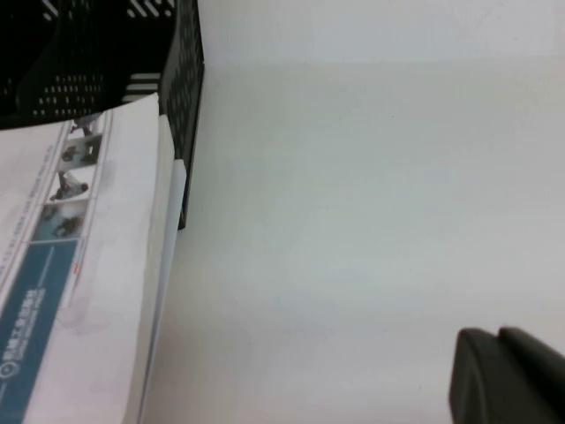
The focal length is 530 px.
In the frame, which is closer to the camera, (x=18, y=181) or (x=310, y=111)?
(x=18, y=181)

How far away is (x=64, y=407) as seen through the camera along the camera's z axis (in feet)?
0.61

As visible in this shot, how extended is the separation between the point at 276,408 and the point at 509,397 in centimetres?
20.2

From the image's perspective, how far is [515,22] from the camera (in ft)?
1.83

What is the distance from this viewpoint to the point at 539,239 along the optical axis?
36.9 centimetres

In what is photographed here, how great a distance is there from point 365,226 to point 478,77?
0.26m

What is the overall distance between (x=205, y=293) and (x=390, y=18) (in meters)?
0.37

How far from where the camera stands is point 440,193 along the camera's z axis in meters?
0.40

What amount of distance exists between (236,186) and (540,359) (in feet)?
1.06

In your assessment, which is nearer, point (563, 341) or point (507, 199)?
point (563, 341)

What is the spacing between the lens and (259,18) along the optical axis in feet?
1.76

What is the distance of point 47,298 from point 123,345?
0.04 m

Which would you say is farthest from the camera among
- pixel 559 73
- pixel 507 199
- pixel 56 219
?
pixel 559 73

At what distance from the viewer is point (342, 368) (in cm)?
29.0

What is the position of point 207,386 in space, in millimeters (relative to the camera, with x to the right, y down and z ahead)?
(-38, 85, 280)

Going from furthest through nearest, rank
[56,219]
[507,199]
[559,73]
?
[559,73] > [507,199] > [56,219]

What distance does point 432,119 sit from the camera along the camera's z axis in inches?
18.91

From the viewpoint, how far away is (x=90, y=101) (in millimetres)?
429

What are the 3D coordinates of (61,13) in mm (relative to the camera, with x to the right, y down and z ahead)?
(-157, -150, 386)

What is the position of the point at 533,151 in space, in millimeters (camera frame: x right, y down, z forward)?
(208, -60, 446)

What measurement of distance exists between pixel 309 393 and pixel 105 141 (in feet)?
0.58

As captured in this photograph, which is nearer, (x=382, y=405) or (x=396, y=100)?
(x=382, y=405)

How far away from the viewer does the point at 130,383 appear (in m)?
0.20
